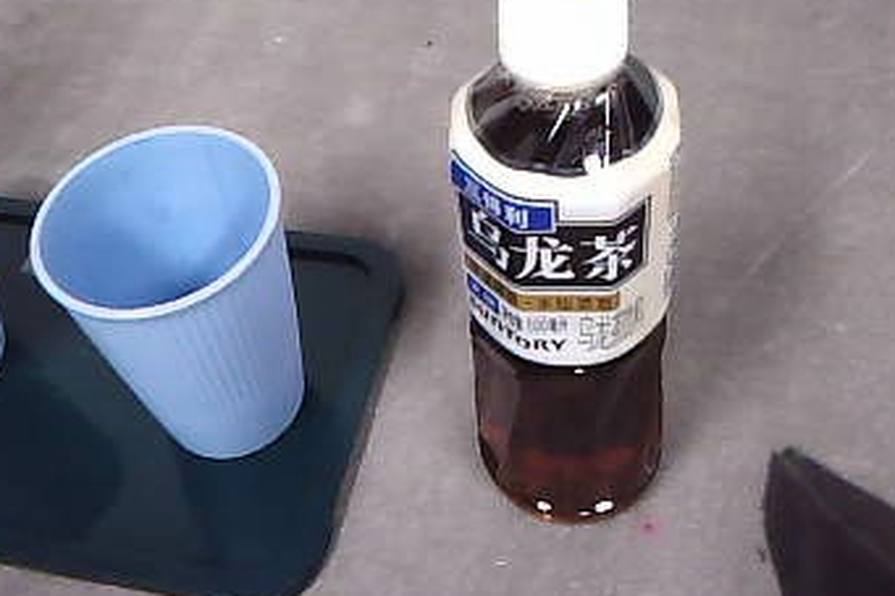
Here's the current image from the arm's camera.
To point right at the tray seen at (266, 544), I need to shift 3.5 centimetres to the left and 18.6 centimetres down.
